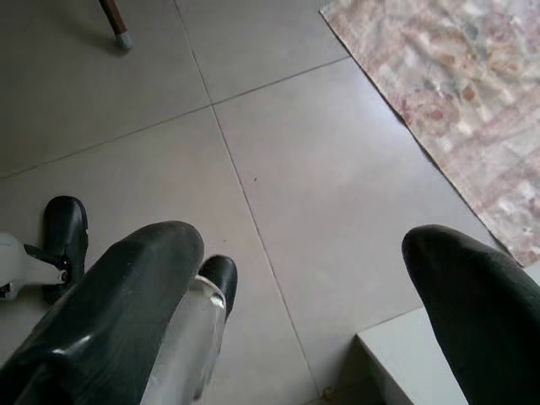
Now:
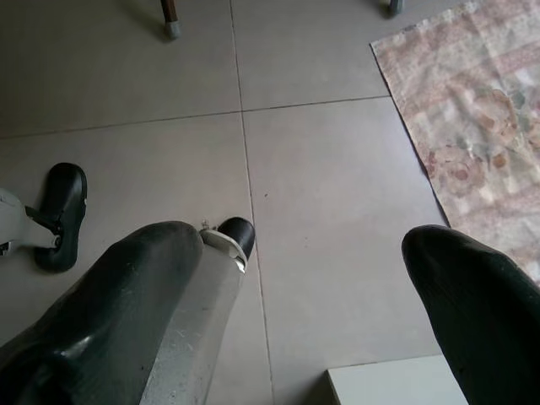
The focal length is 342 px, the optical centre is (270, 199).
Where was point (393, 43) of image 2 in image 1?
[341, 5]
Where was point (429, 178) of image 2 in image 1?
[407, 125]
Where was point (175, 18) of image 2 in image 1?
[124, 29]
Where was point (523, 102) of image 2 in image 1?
[477, 32]
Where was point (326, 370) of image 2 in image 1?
[355, 335]
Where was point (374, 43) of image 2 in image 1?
[323, 9]
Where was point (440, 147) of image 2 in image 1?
[410, 93]
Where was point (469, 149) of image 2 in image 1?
[437, 89]
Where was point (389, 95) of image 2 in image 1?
[349, 56]
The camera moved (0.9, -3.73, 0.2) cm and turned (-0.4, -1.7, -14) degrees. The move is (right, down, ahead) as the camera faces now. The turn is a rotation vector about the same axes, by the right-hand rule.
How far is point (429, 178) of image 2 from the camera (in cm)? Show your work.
Match in image 1: (407, 125)
Lens distortion: small
With the camera's turn undone = (407, 125) rotated by (0.4, 1.7, 14) degrees = (433, 159)
Shift in y = 159 - 178 = -19 px
Pixels from centre = 159 - 199 = -40 px
Depth = (focal length * move down - pixels from centre * move ahead) / shift = (342 * (-3.73) - (-40) * 0.2) / (-19) = (-1275.66 - (-8)) / (-19) = -1267.66 / (-19) = 66.7 cm
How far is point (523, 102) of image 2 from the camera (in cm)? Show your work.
Match in image 1: (477, 32)
Lens distortion: small
With the camera's turn undone = (477, 32) rotated by (0.4, 1.7, 14) degrees = (527, 83)
Shift in y = 83 - 102 = -19 px
Pixels from centre = 83 - 199 = -116 px
Depth = (focal length * move down - pixels from centre * move ahead) / shift = (342 * (-3.73) - (-116) * 0.2) / (-19) = (-1275.66 - (-23.2)) / (-19) = -1252.46 / (-19) = 65.9 cm
